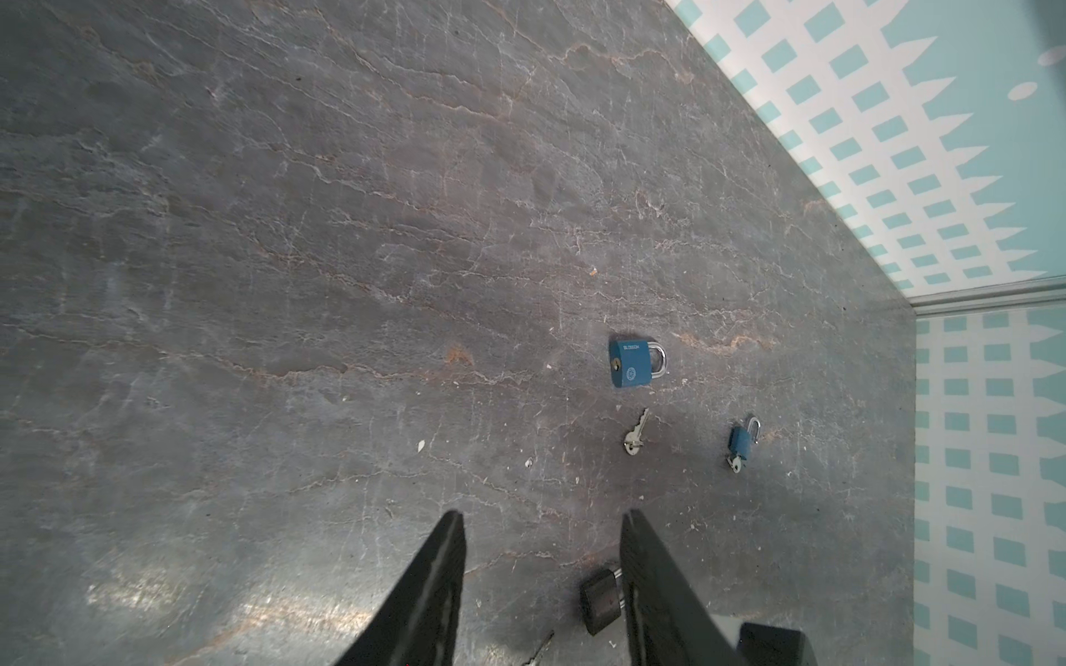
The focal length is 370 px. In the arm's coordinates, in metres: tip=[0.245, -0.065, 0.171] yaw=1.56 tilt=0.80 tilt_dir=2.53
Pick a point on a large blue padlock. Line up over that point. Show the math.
Large blue padlock: at (633, 362)
Where the gripper would land: (403, 448)
Offset right in the image: about 0.182 m
Offset up in the image: about 0.055 m
Image right, in the arm's axes = (cos(yaw), sin(yaw)) = (cos(1.56), sin(1.56)) = (0.011, 1.000)
Image up, in the arm's axes = (-sin(yaw), cos(yaw)) = (-1.000, 0.011)
Move = offset right * image right + offset up * image up = 0.182 * (0.011, 1.000) + 0.055 * (-1.000, 0.011) = (-0.053, 0.183) m
New position = tip + move = (0.245, -0.065) + (-0.053, 0.183) = (0.192, 0.118) m
Length of the move = sqrt((-0.053)^2 + 0.183^2) = 0.191 m
Lined up before the move (within 0.02 m)? 0.191 >= 0.02, so no
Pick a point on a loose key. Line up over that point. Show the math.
Loose key: at (634, 441)
Where the gripper would land: (403, 448)
Offset right in the image: about 0.193 m
Offset up in the image: about -0.009 m
Image right, in the arm's axes = (cos(yaw), sin(yaw)) = (cos(1.56), sin(1.56)) = (0.011, 1.000)
Image up, in the arm's axes = (-sin(yaw), cos(yaw)) = (-1.000, 0.011)
Move = offset right * image right + offset up * image up = 0.193 * (0.011, 1.000) + (-0.009) * (-1.000, 0.011) = (0.011, 0.193) m
New position = tip + move = (0.245, -0.065) + (0.011, 0.193) = (0.256, 0.128) m
Length of the move = sqrt(0.011^2 + 0.193^2) = 0.193 m
Lined up before the move (within 0.02 m)? 0.193 >= 0.02, so no
